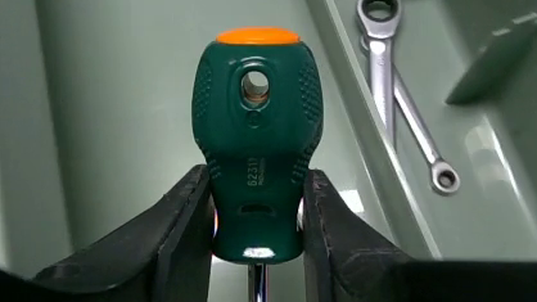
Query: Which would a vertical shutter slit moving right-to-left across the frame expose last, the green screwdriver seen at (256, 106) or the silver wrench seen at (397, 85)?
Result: the green screwdriver
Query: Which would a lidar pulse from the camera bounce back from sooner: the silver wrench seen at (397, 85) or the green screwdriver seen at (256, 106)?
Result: the green screwdriver
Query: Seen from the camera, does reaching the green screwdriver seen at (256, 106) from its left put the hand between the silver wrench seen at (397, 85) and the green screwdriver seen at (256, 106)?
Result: no
